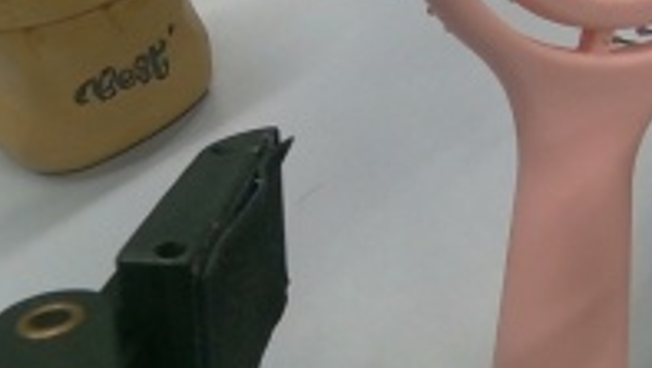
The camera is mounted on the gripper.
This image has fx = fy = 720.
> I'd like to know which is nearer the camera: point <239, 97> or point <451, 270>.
Point <451, 270>
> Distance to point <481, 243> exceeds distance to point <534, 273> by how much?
121 millimeters
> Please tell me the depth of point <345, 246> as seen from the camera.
226 millimeters
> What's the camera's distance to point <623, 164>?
98 millimeters
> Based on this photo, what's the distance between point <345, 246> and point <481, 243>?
42 millimeters
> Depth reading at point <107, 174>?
258 millimeters
